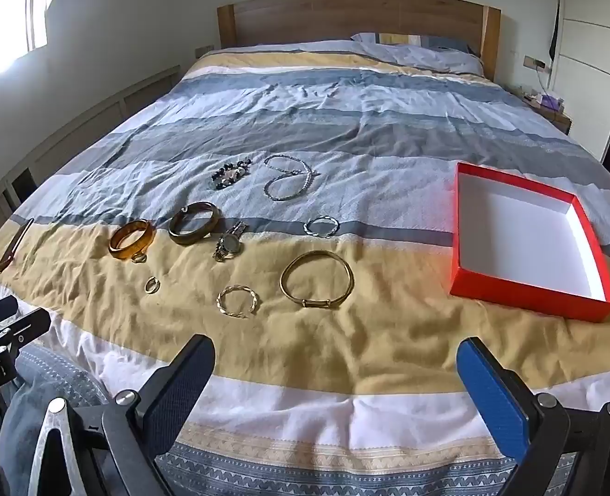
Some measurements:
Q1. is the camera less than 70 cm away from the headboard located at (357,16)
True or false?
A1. false

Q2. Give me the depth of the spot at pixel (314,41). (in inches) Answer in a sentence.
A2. The distance from the camera to the spot at pixel (314,41) is 58 in.

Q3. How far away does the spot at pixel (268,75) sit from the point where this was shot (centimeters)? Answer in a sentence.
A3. The spot at pixel (268,75) sits 111 cm from the camera.

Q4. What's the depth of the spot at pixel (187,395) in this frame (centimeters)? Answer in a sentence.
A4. From the viewpoint of this photo, the spot at pixel (187,395) is 8 cm away.

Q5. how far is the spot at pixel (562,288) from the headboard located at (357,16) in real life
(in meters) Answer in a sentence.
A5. The headboard located at (357,16) and the spot at pixel (562,288) are 1.84 m apart.

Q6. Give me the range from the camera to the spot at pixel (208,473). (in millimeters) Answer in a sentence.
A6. Seen from the camera, the spot at pixel (208,473) lies at a depth of 147 mm.

